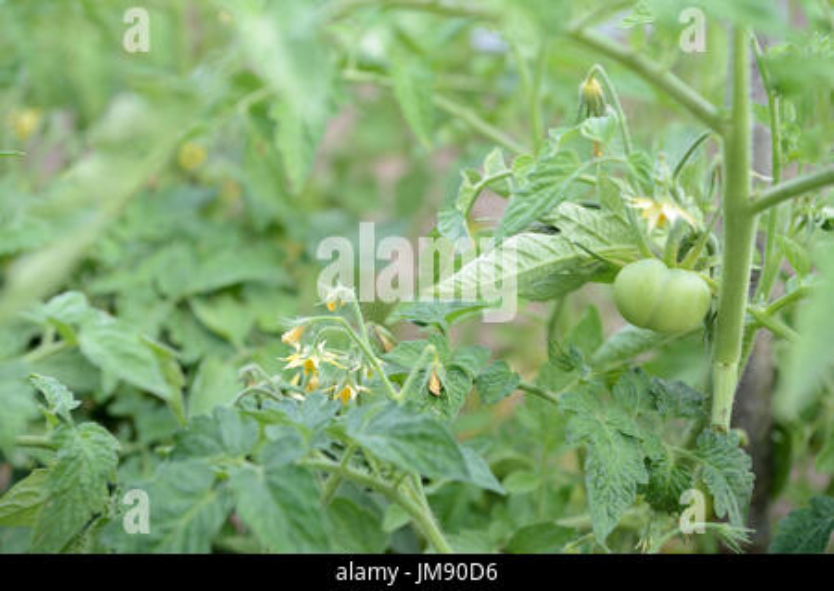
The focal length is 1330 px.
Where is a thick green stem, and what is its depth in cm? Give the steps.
Pixel: (734, 241)
Edges: (723, 430), (745, 34)
Apparent size = √((745 - 723)² + (430 - 34)²) = 397 px
Real size ≈ 16.3 cm
Distance = focal length × real size / apparent size = 1330 × 16.3 / 397 = 54.6 cm
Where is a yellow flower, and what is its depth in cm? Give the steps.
Pixel: (660, 212)
Edges: (631, 202), (695, 223)
Apparent size = √((695 - 631)² + (223 - 202)²) = 67 px
Real size ≈ 2.8 cm
Distance = focal length × real size / apparent size = 1330 × 2.8 / 67 = 55.6 cm
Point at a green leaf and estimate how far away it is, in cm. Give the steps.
Pixel: (525, 269)
Edges: (432, 289), (618, 249)
Apparent size = √((618 - 432)² + (289 - 249)²) = 190 px
Real size ≈ 8.4 cm
Distance = focal length × real size / apparent size = 1330 × 8.4 / 190 = 58.8 cm
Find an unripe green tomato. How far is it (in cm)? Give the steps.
Pixel: (660, 297)
Edges: (614, 286), (708, 308)
Apparent size = √((708 - 614)² + (308 - 286)²) = 97 px
Real size ≈ 4.0 cm
Distance = focal length × real size / apparent size = 1330 × 4.0 / 97 = 54.8 cm
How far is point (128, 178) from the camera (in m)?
0.491
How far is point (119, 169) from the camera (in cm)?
49.5
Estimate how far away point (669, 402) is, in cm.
59.4
